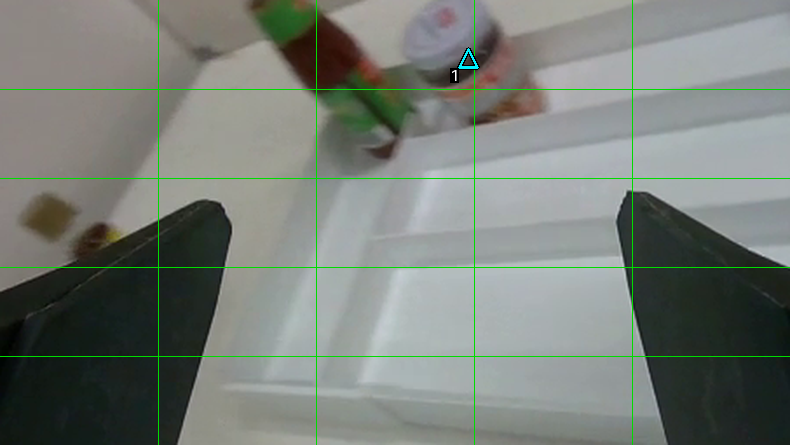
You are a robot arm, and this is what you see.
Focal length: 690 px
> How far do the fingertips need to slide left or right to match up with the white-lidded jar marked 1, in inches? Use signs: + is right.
0.8
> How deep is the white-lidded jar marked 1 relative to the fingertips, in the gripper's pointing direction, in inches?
8.7
